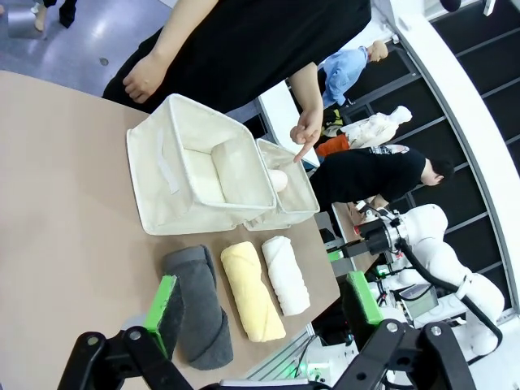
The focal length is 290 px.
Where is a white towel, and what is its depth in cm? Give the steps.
Pixel: (284, 272)
Edge pixels: (272, 238), (298, 314)
Apparent size = √((298 - 272)² + (314 - 238)²) = 80 px
Physical size ≈ 21.3 cm
Depth = focal length · physical size / apparent size = 290 · 21.3 / 80 = 77.2 cm
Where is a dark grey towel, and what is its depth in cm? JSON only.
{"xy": [205, 339], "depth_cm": 41.8}
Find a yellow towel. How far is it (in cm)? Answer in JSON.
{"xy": [262, 324], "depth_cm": 56.3}
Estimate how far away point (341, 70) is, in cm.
227.7
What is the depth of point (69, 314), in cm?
30.8
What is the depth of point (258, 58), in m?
0.631
